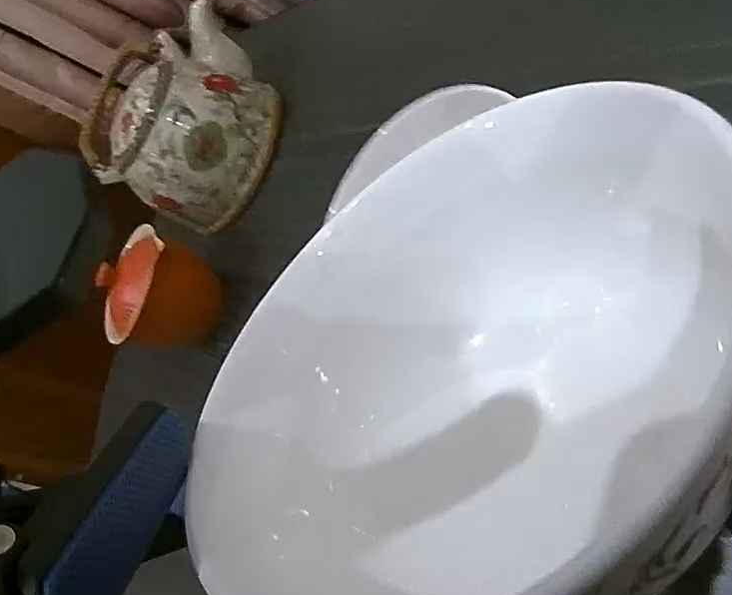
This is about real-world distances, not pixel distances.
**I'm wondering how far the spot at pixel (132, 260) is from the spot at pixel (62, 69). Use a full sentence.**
The straight-line distance between the spot at pixel (62, 69) and the spot at pixel (132, 260) is 60.5 centimetres.

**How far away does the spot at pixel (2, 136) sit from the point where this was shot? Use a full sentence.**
Measured from the camera, the spot at pixel (2, 136) is 95.7 centimetres away.

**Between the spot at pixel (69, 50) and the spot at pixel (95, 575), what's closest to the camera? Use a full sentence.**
Between the spot at pixel (69, 50) and the spot at pixel (95, 575), the lens is nearest to the spot at pixel (95, 575).

